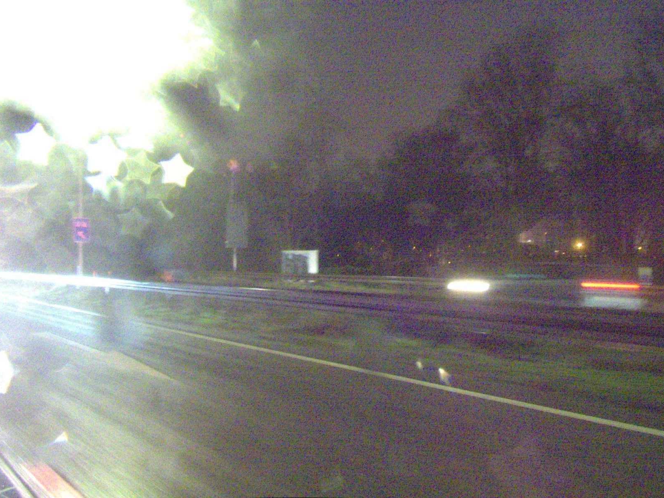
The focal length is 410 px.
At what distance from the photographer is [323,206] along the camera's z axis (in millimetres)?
28323

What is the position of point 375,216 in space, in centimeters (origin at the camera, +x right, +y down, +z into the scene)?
(373, -277, 3642)

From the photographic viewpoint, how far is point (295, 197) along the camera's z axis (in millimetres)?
28183

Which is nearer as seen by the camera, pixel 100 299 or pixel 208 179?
pixel 100 299

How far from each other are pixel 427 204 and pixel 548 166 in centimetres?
1748

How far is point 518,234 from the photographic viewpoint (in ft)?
65.1

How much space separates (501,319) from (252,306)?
5.55 meters

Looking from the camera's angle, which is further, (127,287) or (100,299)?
(100,299)

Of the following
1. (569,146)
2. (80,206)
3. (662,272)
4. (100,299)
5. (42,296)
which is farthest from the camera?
(80,206)

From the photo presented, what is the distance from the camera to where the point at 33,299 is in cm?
1408

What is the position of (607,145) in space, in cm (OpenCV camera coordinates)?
(2453, -897, 3893)

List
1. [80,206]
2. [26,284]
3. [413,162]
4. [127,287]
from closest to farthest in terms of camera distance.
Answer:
[127,287] < [26,284] < [413,162] < [80,206]

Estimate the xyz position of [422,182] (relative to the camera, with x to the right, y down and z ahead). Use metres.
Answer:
(7.29, -5.21, 34.23)

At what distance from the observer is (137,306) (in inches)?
446

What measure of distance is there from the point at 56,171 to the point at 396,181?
27.0 meters

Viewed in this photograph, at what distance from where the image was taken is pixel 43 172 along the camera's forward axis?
14.3 m

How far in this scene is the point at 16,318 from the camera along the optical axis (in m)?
9.62

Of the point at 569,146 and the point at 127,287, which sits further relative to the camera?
the point at 569,146

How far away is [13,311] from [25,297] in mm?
4771

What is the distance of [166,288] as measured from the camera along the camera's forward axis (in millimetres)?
10785

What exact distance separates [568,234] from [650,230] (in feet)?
32.2

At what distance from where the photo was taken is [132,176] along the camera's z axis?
47.8 meters

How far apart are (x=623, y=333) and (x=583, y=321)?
386 millimetres
